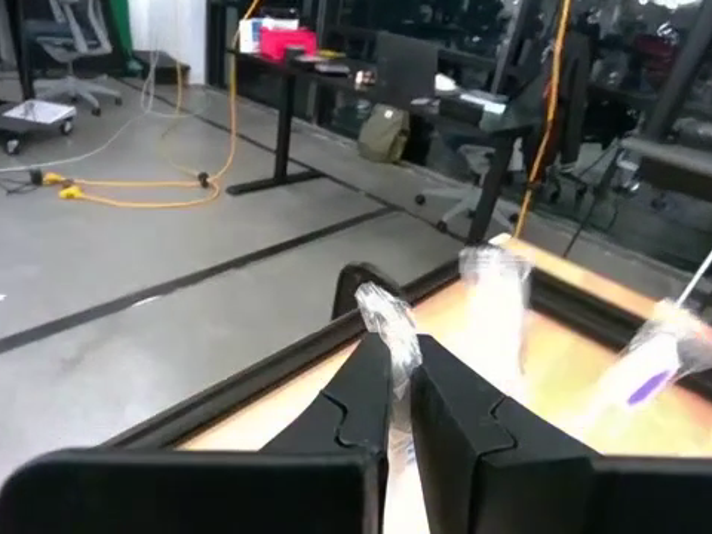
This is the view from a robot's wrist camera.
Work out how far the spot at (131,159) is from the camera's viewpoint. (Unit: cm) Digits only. 296.4
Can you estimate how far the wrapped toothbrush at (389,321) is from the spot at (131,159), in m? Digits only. 3.257
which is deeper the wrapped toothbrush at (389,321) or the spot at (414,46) spot at (414,46)
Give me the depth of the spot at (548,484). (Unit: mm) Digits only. 43
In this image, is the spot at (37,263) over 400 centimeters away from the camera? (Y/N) N
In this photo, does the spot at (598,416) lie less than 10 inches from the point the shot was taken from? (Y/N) N
